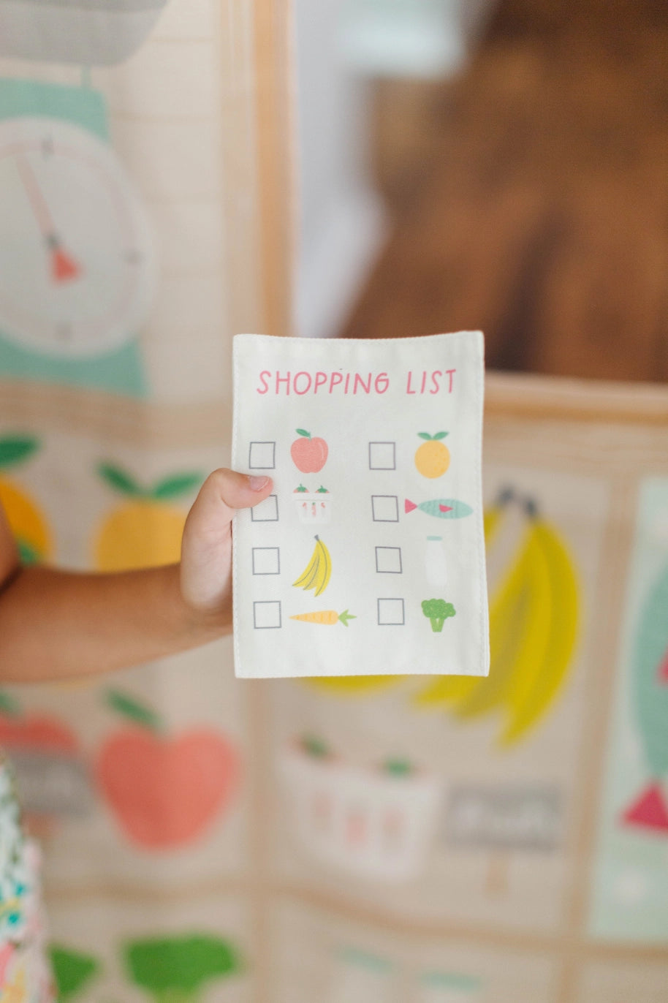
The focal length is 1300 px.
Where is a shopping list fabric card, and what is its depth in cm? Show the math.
Location: (359, 506)
Endpoints: (359, 340), (362, 674)
Apparent span = √((362 − 359)² + (674 − 340)²) = 334 px
Real span ≈ 15.3 cm
Depth = focal length × real span / apparent span = 1300 × 15.3 / 334 = 59.6 cm
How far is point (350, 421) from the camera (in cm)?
59.4
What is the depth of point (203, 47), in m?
0.649
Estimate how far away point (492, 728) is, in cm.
80.8
